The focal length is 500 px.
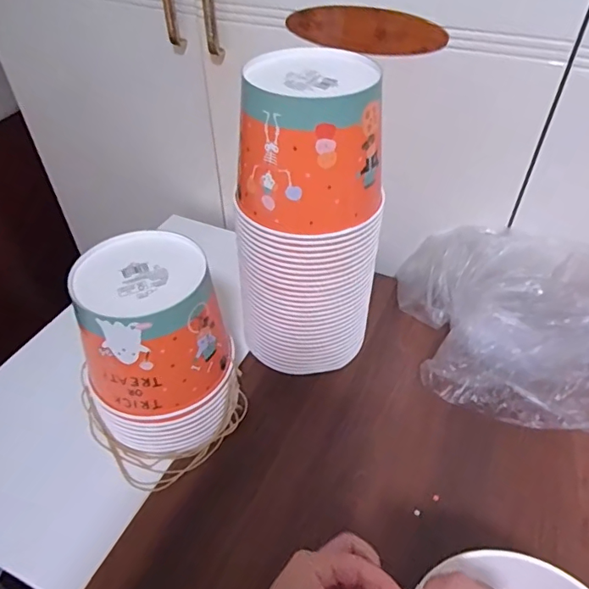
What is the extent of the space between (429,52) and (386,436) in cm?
45.7

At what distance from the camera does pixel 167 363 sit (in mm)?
480

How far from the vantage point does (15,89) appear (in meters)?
1.059

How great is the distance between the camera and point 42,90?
41.54 inches

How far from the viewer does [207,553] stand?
0.489 meters

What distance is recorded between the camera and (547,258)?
59.0cm

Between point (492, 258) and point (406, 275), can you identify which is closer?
point (492, 258)

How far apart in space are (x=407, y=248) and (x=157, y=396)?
17.89 inches

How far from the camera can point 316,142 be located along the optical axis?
0.449 m

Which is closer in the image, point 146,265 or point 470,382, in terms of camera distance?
point 146,265

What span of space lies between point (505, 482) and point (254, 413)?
0.945ft

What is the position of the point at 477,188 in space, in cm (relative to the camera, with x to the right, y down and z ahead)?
(25.5, -14.8, 70.2)

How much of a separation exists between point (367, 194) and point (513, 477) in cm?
34.3

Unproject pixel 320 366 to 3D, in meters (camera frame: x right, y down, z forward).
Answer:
(0.034, 0.094, 0.650)

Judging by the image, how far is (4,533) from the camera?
62.1 cm

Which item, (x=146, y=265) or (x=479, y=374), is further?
(x=479, y=374)

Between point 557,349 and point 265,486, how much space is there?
0.370 meters

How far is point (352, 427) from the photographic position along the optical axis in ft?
1.955

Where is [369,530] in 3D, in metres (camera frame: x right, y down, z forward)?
(0.076, 0.239, 0.506)

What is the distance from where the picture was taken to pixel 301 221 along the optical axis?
49.5 cm

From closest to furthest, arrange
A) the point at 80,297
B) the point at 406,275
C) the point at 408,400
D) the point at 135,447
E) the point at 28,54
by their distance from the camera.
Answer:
the point at 80,297 → the point at 135,447 → the point at 408,400 → the point at 406,275 → the point at 28,54

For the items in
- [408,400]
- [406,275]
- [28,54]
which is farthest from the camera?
[28,54]

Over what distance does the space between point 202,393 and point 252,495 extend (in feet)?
0.395
